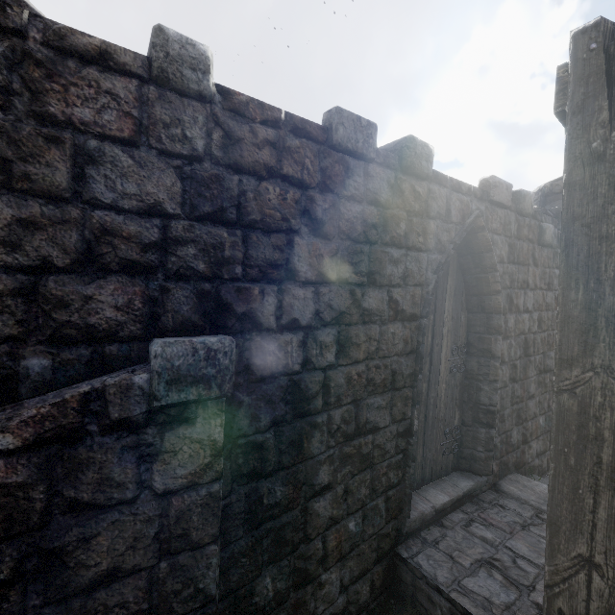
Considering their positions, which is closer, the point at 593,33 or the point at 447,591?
the point at 593,33

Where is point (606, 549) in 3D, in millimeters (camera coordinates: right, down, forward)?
(1146, 926, 1178)

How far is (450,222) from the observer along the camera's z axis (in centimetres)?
396

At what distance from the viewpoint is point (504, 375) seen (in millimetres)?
5191

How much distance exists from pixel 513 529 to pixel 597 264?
4730 millimetres

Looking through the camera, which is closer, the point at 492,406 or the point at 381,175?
the point at 381,175

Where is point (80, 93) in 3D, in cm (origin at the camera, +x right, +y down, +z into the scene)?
(-133, -125, 180)

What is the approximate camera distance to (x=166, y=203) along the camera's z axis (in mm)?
2055

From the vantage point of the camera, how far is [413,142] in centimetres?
327

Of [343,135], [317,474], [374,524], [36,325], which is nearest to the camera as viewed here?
[36,325]

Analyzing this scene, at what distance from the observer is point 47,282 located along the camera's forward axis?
1.76 metres

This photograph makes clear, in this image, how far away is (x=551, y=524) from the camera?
1.32m

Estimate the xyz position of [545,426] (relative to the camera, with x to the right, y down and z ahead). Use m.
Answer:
(4.82, 2.41, 6.24)

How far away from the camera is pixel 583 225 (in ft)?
4.00

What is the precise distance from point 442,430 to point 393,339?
2.32m

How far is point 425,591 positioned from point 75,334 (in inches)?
175

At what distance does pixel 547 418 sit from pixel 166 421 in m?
7.41

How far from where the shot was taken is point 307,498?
2.92 meters

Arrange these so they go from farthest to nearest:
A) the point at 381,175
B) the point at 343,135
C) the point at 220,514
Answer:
the point at 381,175
the point at 343,135
the point at 220,514

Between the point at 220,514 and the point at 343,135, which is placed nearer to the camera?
the point at 220,514

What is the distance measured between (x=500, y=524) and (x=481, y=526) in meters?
0.28

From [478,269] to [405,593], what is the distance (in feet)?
14.5

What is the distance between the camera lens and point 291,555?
283cm
